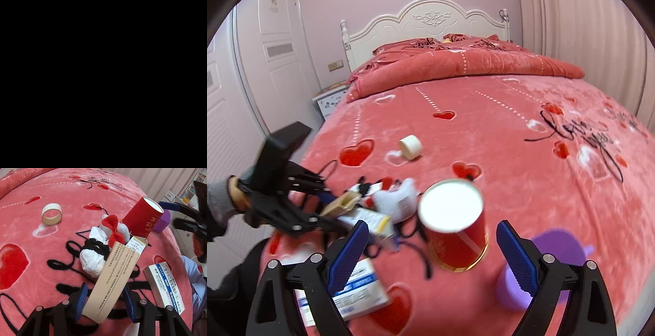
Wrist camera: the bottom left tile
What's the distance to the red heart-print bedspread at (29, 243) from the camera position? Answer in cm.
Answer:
12.3
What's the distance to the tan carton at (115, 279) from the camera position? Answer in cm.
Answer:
8.5
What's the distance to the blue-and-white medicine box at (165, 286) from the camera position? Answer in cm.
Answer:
12.4
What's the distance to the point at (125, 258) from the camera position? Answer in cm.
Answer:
8.8
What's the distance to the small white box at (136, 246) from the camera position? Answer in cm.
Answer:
12.9
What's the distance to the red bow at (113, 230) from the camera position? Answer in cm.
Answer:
12.4
